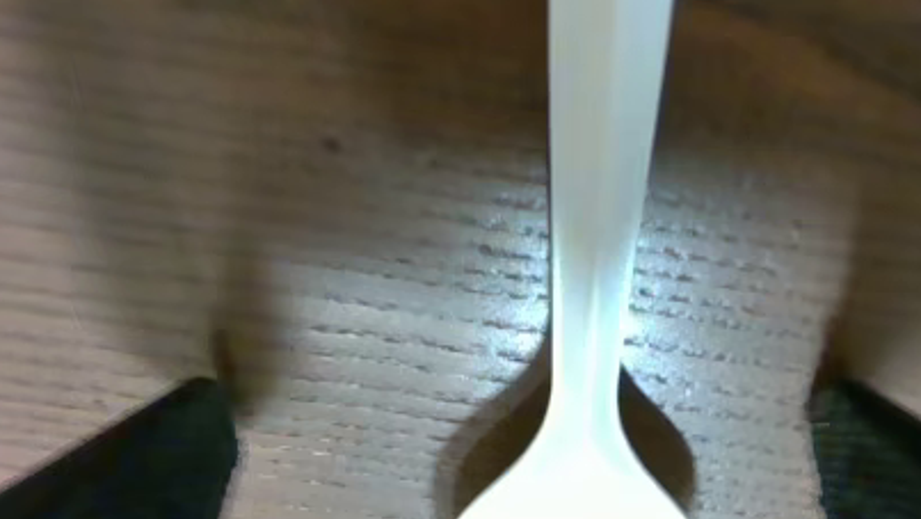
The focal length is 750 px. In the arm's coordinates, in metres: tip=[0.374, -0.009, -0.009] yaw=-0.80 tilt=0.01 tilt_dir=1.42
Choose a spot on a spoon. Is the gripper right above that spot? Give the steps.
Spoon: pixel (579, 510)
Where the gripper would land: (508, 410)
Error right in the picture ≈ 0.009 m
Error up in the picture ≈ -0.013 m
Picture right, in the arm's axes = (cos(yaw), sin(yaw)) = (cos(-0.80), sin(-0.80)) = (0.697, -0.717)
Picture up, in the arm's axes = (-sin(yaw), cos(yaw)) = (0.717, 0.697)
Move = error right × picture right + error up × picture up = 0.009 × (0.697, -0.717) + (-0.013) × (0.717, 0.697) = (-0.003, -0.016) m
Goal = tip + move = (0.374, -0.009) + (-0.003, -0.016) = (0.371, -0.025) m
Distance to move = √((-0.003)² + (-0.016)²) = 0.016 m
Lined up (within 0.02 m)? 0.016 < 0.02, so yes
